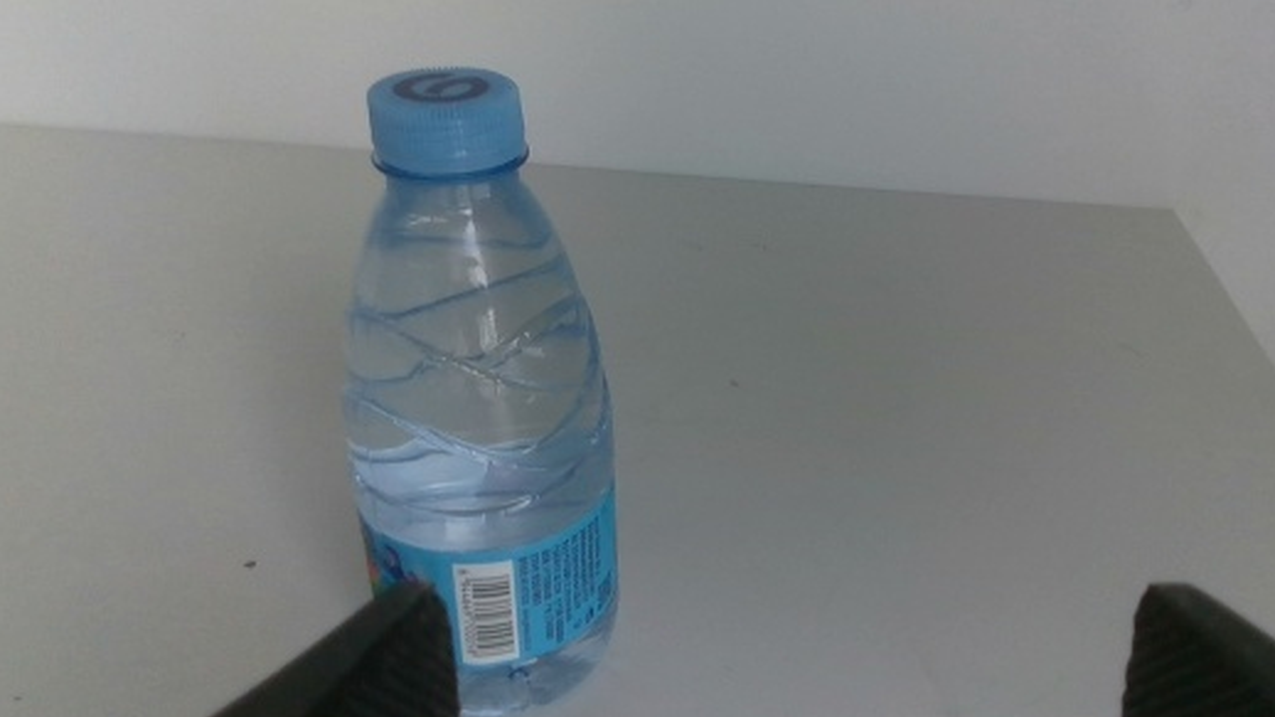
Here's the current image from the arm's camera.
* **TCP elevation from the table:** 15 cm
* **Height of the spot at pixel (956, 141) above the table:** 4 cm
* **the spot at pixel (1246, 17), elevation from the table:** 11 cm
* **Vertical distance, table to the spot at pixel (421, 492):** 8 cm
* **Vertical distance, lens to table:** 24 cm
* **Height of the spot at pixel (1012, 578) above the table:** 0 cm
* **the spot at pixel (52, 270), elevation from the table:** 0 cm
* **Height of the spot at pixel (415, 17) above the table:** 9 cm
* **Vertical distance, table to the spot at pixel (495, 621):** 4 cm
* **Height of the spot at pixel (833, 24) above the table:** 10 cm
